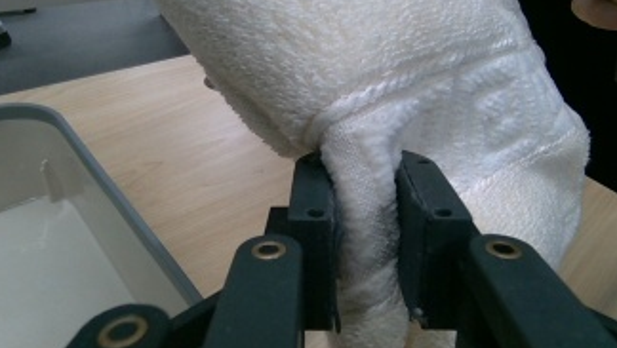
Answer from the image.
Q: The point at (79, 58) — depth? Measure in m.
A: Approximately 1.63 m.
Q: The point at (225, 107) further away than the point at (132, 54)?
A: No.
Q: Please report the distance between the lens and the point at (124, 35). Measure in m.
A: Approximately 1.83 m.
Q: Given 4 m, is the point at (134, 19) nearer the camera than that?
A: Yes.
